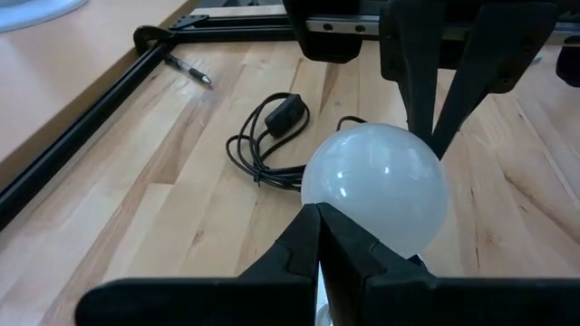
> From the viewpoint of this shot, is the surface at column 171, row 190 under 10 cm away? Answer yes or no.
No.
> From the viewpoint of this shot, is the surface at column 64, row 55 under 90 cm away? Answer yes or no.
Yes.
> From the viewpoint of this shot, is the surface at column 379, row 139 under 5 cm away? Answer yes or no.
No.
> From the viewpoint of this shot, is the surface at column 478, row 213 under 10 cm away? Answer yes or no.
No.
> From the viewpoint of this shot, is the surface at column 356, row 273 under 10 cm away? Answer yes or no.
Yes.
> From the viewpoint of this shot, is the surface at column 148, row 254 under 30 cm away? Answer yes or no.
Yes.
